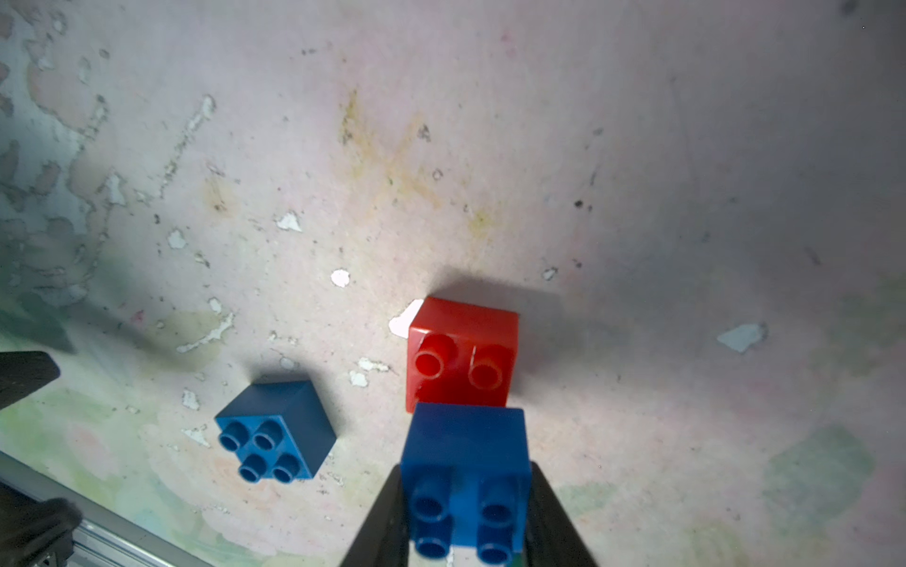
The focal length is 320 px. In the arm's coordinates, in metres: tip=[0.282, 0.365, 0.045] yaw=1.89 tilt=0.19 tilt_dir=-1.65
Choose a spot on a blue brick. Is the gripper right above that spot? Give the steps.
Blue brick: pixel (463, 442)
Going straight down, the gripper lands at: (459, 474)
Gap right in the picture ≈ 0.002 m
Gap up in the picture ≈ 0.019 m
Picture right, in the arm's axes = (cos(yaw), sin(yaw)) = (cos(1.89), sin(1.89)) = (-0.314, 0.949)
Picture up, in the arm's axes = (-sin(yaw), cos(yaw)) = (-0.949, -0.314)
Move = gap right × picture right + gap up × picture up = 0.002 × (-0.314, 0.949) + 0.019 × (-0.949, -0.314) = (-0.019, -0.004) m
New position = tip + move = (0.282, 0.365) + (-0.019, -0.004) = (0.263, 0.361) m
Length of the move = √((-0.019)² + (-0.004)²) = 0.019 m
Lined up (within 0.02 m)? 0.019 < 0.02, so yes
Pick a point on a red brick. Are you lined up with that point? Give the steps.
Red brick: pixel (463, 356)
Going straight down, the gripper lands at: (459, 474)
Gap right in the picture ≈ -0.001 m
Gap up in the picture ≈ 0.033 m
Picture right, in the arm's axes = (cos(yaw), sin(yaw)) = (cos(1.89), sin(1.89)) = (-0.314, 0.949)
Picture up, in the arm's axes = (-sin(yaw), cos(yaw)) = (-0.949, -0.314)
Move = gap right × picture right + gap up × picture up = -0.001 × (-0.314, 0.949) + 0.033 × (-0.949, -0.314) = (-0.031, -0.011) m
New position = tip + move = (0.282, 0.365) + (-0.031, -0.011) = (0.251, 0.354) m
Length of the move = √((-0.031)² + (-0.011)²) = 0.033 m
Lined up (within 0.02 m)? 0.033 ≥ 0.02, so no
